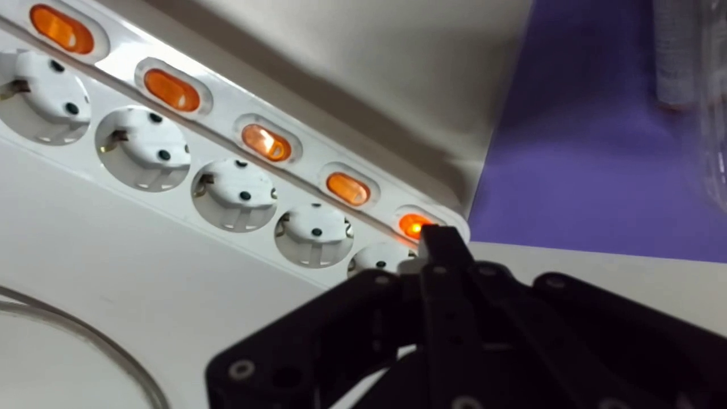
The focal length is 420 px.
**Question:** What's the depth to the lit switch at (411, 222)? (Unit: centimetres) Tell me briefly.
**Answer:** 20.0 centimeters.

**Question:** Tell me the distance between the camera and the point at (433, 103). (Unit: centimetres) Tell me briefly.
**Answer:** Maybe 20.7 centimeters.

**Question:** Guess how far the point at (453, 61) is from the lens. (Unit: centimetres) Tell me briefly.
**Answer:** The camera is 19.6 centimeters from the point at (453, 61).

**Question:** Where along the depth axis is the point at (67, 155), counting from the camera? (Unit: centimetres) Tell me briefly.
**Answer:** Approximately 17.9 centimeters.

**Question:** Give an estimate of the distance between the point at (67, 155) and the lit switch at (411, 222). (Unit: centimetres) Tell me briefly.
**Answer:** I get 15.4 centimeters.

